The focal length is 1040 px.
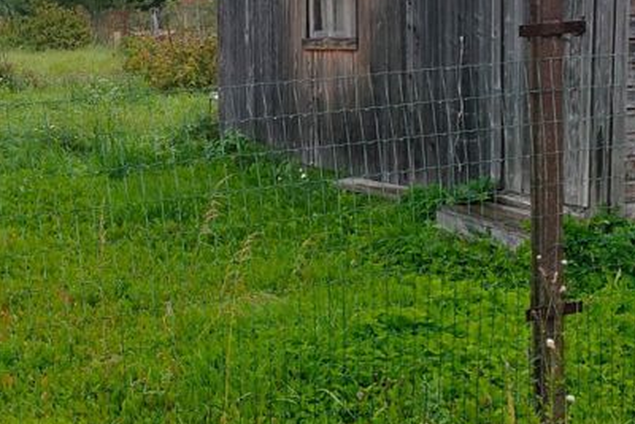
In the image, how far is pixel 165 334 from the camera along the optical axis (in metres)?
5.30

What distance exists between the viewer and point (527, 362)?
4.51 metres

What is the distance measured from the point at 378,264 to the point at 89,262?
1.91 m

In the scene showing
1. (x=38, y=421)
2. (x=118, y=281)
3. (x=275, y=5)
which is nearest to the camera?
(x=38, y=421)

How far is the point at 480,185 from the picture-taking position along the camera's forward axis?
831 centimetres

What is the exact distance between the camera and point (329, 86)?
1046cm

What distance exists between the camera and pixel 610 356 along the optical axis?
505cm

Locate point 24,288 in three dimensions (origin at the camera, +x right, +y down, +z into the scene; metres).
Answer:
(-1.73, 0.45, 6.06)

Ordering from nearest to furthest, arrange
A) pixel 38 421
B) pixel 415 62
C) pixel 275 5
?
pixel 38 421
pixel 415 62
pixel 275 5

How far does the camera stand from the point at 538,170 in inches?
154

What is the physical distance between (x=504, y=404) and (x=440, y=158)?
4.80 m

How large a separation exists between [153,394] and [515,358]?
1.67 meters

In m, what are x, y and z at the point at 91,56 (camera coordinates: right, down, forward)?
(-5.71, -3.93, 25.73)

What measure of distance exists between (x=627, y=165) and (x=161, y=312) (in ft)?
12.0

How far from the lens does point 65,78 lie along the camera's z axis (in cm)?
1963

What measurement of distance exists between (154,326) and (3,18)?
3063cm

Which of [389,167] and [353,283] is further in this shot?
[389,167]

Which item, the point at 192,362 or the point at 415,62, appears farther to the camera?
the point at 415,62

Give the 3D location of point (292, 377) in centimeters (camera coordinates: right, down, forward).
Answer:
(-12, 73, 473)

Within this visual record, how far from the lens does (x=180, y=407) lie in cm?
439

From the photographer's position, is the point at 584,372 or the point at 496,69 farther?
the point at 496,69

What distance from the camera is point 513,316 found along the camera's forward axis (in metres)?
5.67

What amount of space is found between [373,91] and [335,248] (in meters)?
2.77
